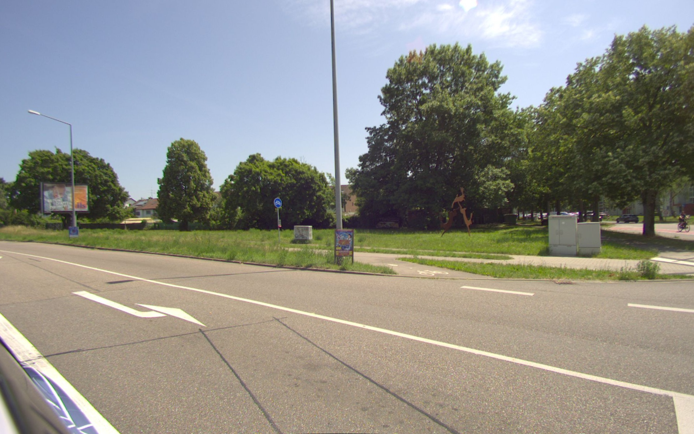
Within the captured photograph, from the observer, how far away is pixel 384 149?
42.2 metres

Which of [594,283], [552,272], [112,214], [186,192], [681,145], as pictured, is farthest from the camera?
[112,214]

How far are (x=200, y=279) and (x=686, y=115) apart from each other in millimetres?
23440

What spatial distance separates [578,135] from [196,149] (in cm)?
5322

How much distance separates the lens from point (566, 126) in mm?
21523

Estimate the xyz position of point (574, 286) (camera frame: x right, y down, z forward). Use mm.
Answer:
(5164, 1531, 7996)

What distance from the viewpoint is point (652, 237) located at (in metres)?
21.3

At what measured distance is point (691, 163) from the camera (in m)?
18.0

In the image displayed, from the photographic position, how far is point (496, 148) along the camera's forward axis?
3860 cm

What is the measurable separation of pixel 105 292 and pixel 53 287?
6.38 feet

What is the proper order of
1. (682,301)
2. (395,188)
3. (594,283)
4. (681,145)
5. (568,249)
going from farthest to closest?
1. (395,188)
2. (681,145)
3. (568,249)
4. (594,283)
5. (682,301)

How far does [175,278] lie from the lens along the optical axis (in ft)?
33.4

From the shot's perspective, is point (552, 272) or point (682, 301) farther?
point (552, 272)

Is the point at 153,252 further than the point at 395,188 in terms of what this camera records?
No

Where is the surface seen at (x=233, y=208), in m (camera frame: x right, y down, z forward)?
(-15.11, -0.94, 50.36)

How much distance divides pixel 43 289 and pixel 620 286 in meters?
13.2

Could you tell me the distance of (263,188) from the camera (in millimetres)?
46157

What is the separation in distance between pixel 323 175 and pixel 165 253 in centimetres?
3389

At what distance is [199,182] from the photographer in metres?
59.8

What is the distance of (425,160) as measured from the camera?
4072cm

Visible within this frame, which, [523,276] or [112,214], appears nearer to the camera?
[523,276]

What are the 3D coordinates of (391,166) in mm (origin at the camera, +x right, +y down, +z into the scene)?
(5897, -5709, 42707)

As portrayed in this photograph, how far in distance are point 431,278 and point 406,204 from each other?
28153 millimetres
